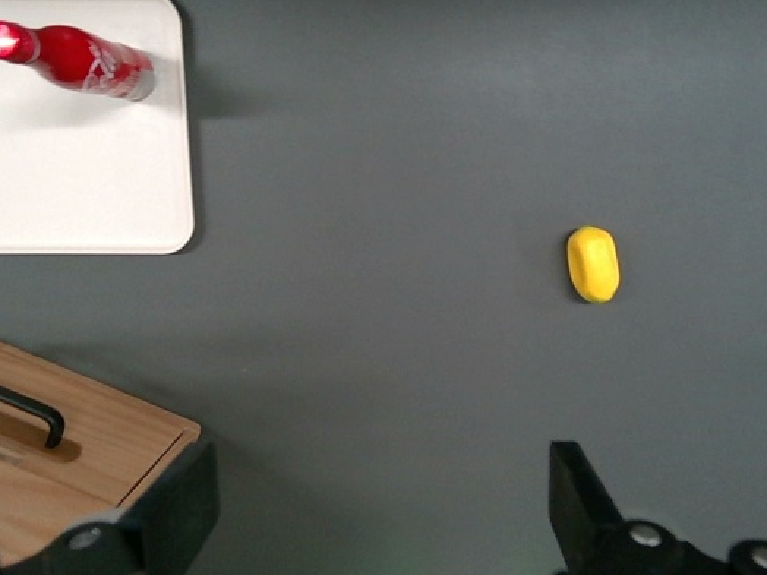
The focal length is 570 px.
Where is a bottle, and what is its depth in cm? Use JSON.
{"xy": [75, 59], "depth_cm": 45.3}
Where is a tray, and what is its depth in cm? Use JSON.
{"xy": [56, 171], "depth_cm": 59.1}
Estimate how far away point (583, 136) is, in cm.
59.0
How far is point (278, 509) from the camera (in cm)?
66.2
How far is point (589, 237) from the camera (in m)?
0.573
